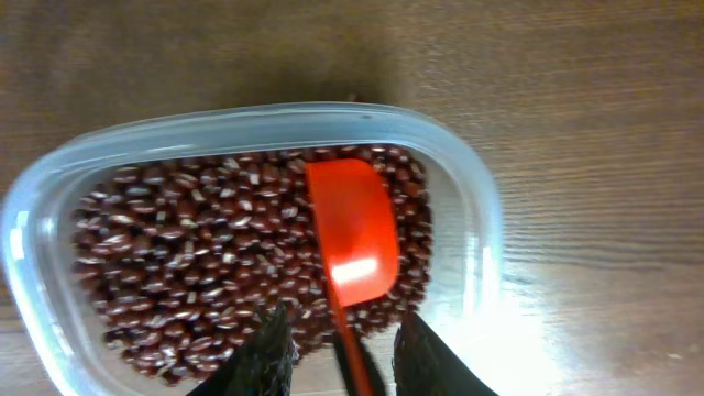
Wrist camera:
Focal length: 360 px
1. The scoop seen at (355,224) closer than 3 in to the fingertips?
yes
